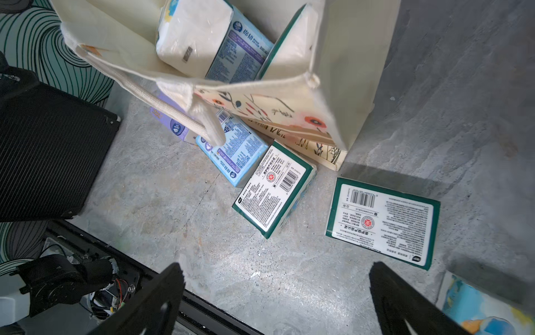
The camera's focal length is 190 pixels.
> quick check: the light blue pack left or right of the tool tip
Going by the photo, left.
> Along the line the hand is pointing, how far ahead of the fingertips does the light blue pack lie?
Approximately 27.9 centimetres.
